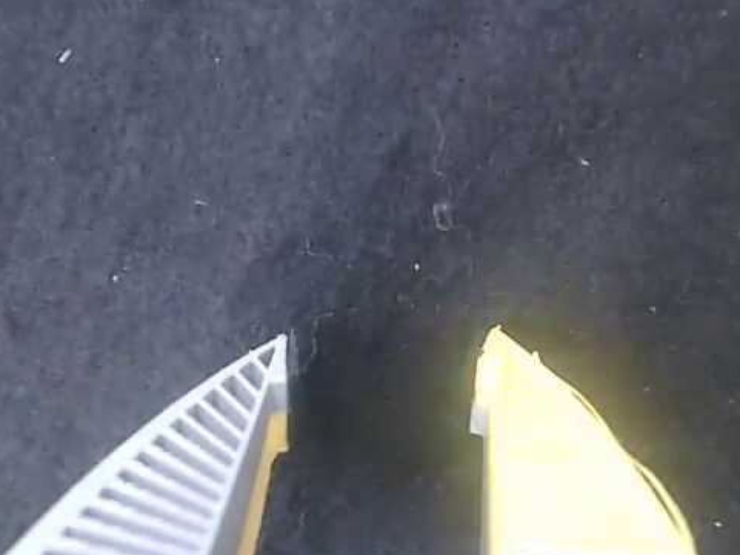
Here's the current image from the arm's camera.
- What is the depth value of the surface at (30, 366)? (in m) Roughly is fine. Number only.
= 0.15
- From this vantage point, how far off is the surface at (97, 220)? (in m) Roughly is fine. Number only.
= 0.15
- Depth check: which is nearer the camera, the surface at (234, 255) or the surface at (516, 534)?
= surface at (516, 534)
- What's the depth to the surface at (497, 108)? (in m) Roughly is fine. Number only.
= 0.14
